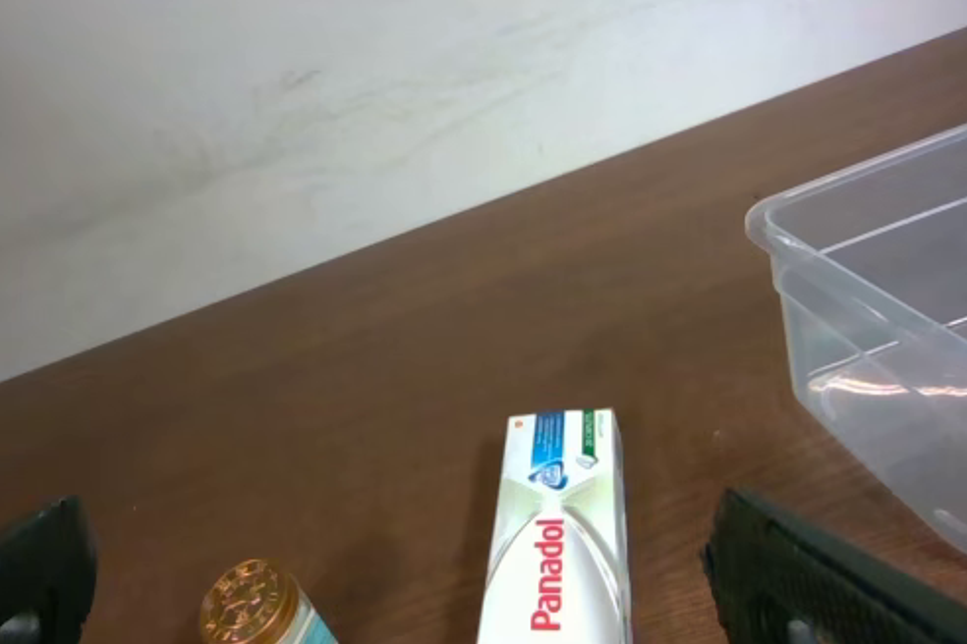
The separation between the fingertips and the tub seen at (x=840, y=319) measures 20.6 centimetres.
